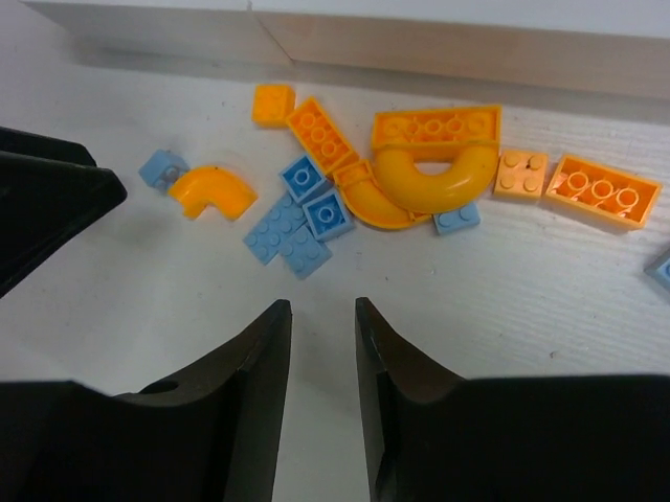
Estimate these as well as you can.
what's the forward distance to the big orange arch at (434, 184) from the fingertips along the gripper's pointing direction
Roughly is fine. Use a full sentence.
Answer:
Along where the gripper points, the separation between its tips and the big orange arch at (434, 184) is 0.04 m.
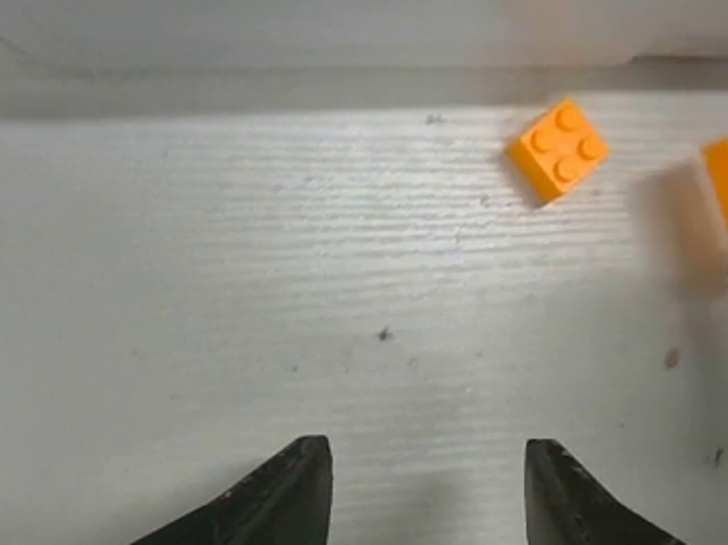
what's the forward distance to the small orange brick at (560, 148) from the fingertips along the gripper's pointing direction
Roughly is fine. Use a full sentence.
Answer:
Along where the gripper points, the separation between its tips and the small orange brick at (560, 148) is 0.07 m.
